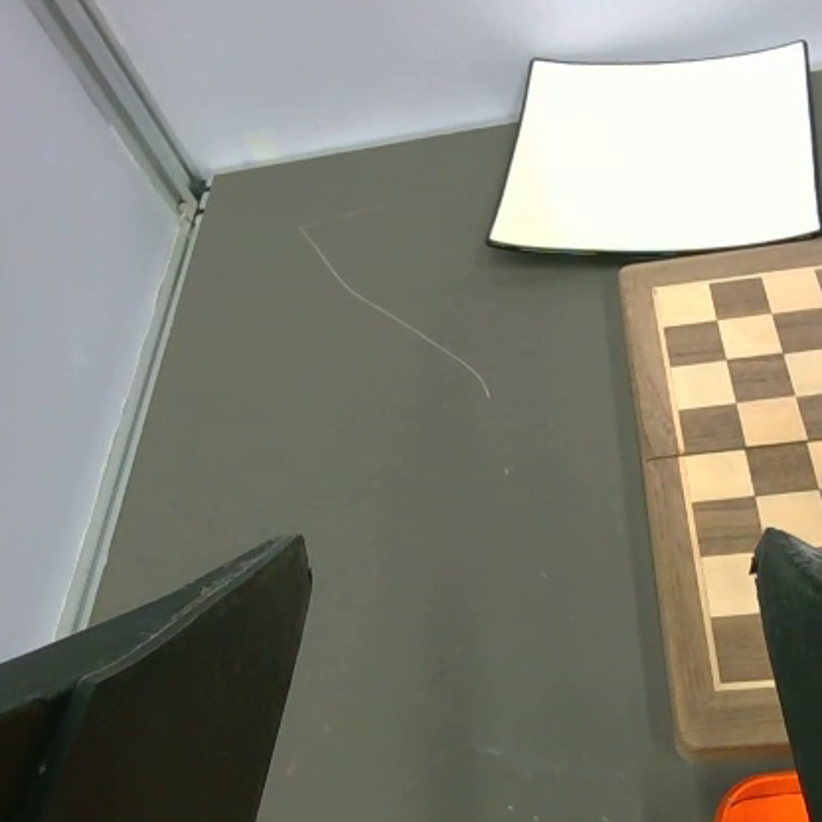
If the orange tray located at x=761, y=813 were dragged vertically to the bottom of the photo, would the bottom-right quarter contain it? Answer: yes
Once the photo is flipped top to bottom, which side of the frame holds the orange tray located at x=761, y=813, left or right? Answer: right
